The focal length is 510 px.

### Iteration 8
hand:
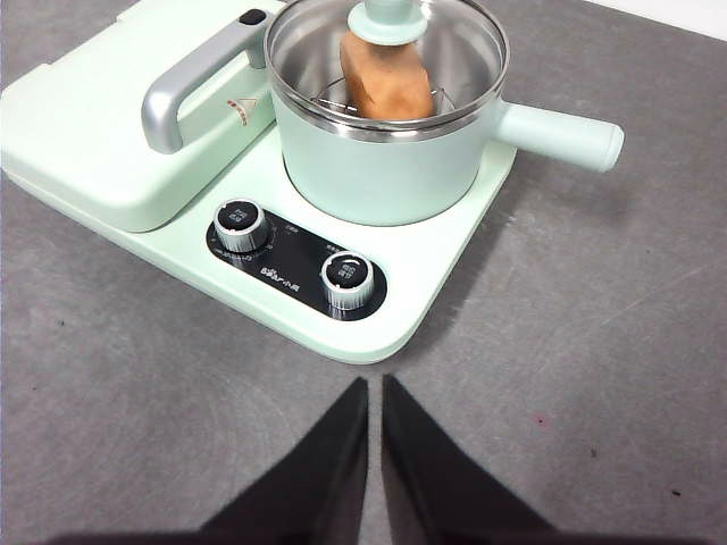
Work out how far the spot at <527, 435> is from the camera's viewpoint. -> 34.0 cm
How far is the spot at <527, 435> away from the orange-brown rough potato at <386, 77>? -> 25.2 cm
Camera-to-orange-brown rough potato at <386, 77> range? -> 33.3 cm

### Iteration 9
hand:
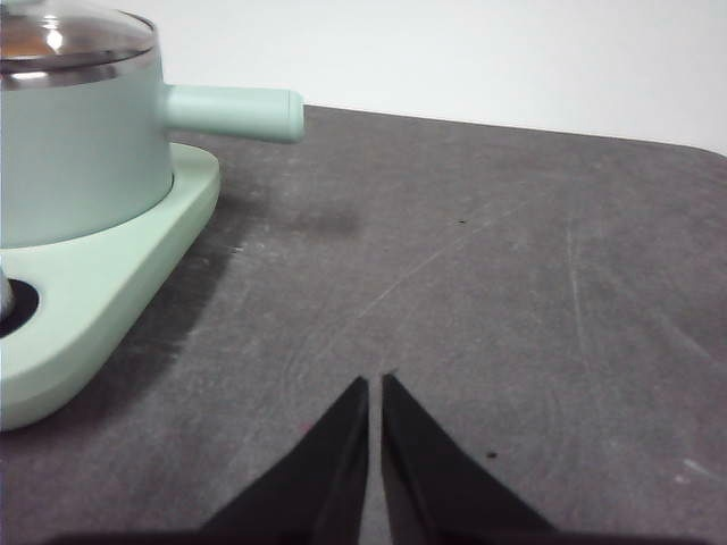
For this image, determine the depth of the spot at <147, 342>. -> 29.4 cm
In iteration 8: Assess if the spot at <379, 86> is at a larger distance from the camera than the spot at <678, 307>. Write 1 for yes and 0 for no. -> 0
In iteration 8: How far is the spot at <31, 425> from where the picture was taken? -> 33.6 cm
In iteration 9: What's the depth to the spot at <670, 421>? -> 28.0 cm
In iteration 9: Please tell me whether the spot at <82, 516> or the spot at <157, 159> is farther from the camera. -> the spot at <157, 159>
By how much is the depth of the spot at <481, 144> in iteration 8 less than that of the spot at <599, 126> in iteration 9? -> 33.6 cm
